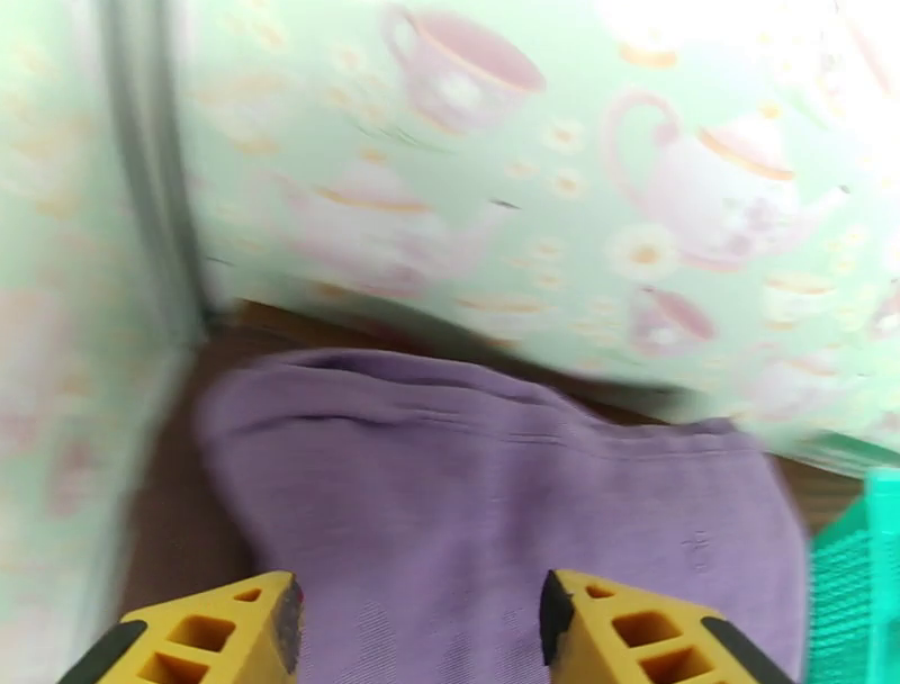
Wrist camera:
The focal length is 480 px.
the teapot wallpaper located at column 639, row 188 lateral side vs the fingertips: right
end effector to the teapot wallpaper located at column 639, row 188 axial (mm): 143
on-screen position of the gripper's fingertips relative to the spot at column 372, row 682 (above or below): above
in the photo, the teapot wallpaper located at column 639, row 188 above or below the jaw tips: above
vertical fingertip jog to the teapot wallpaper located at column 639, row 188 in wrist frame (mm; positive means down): -64
